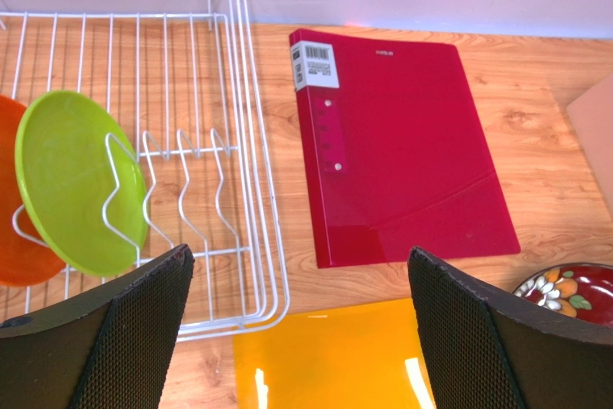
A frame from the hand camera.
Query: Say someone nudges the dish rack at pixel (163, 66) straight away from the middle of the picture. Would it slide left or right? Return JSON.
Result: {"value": "left"}
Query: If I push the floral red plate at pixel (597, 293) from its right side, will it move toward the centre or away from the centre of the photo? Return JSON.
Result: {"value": "toward the centre"}
